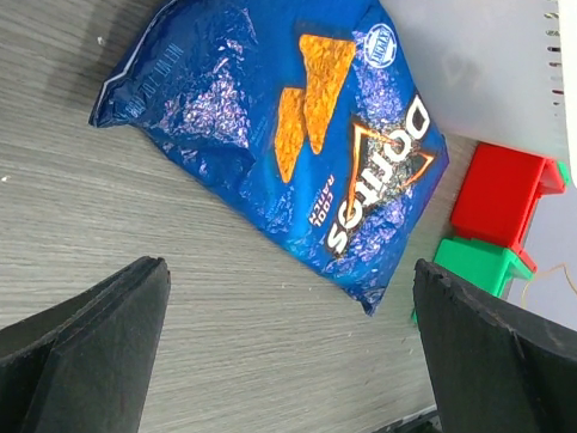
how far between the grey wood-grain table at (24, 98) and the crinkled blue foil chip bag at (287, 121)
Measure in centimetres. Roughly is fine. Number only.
13
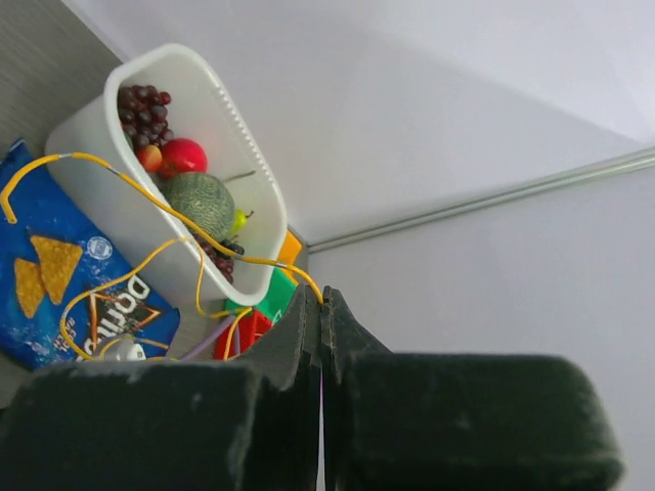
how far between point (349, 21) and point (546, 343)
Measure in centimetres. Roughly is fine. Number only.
74
